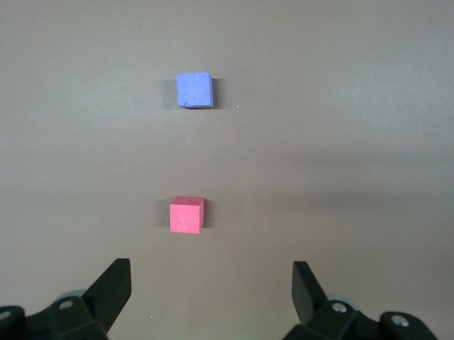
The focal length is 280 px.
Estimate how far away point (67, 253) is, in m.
0.638
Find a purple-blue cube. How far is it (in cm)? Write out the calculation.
Location: (194, 91)
Edges: (176, 91), (212, 89)
Span in the image = √((212 − 176)² + (91 − 89)²) = 36 px
Physical span ≈ 6.8 cm
Distance from the camera = focal length × physical span / span in the image = 280 × 6.8 / 36 = 52.9 cm
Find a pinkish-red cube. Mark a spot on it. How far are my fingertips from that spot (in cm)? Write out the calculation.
Where the fingertips would meet: at (211, 276), depth ≈ 16.4 cm
Pinkish-red cube: at (186, 214), depth ≈ 54.9 cm
Forward = object depth − fingertip depth = 54.9 − 16.4 = 38.5 cm
Right of the fingertips ≈ -7.4 cm
Down from the fingertips ≈ 2.0 cm
Straight-line distance = √(forward² + right² + down²) = √(38.5² + (-7.4)² + 2.0²) = 39.3 cm
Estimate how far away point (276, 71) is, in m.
0.551
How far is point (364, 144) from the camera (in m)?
0.570
